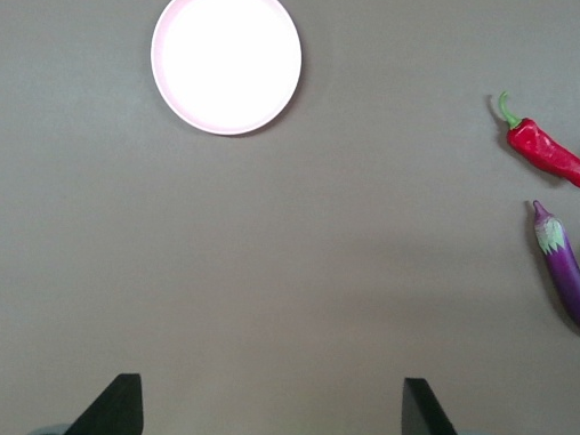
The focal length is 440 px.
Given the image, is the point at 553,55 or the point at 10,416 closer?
the point at 553,55

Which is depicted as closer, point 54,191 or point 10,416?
point 54,191

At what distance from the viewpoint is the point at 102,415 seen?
121mm

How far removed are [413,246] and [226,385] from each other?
14.18 inches

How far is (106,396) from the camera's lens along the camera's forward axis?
131mm

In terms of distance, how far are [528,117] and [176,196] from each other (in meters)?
0.522

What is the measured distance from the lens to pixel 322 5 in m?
0.612

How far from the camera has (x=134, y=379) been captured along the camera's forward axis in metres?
0.143

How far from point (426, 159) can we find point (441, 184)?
0.043 m

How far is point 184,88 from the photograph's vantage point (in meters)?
0.613

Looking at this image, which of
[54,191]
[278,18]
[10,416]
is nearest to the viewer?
[278,18]

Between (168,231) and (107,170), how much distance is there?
12.0 cm

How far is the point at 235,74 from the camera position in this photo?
0.614 metres

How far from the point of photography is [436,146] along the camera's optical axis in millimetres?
640

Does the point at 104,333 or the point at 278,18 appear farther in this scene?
the point at 104,333

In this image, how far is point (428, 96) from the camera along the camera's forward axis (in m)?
0.630

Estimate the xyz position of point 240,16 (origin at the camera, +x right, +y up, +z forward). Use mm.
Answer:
(-66, 268, 603)

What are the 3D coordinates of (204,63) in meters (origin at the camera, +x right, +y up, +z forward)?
(-0.115, 0.209, 0.611)

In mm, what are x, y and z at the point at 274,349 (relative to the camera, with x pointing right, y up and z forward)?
(-24, -205, 675)

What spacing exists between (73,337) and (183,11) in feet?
1.632

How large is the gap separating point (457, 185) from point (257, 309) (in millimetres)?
350

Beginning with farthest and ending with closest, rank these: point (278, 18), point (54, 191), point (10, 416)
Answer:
point (10, 416) > point (54, 191) > point (278, 18)

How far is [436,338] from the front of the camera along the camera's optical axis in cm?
67.5
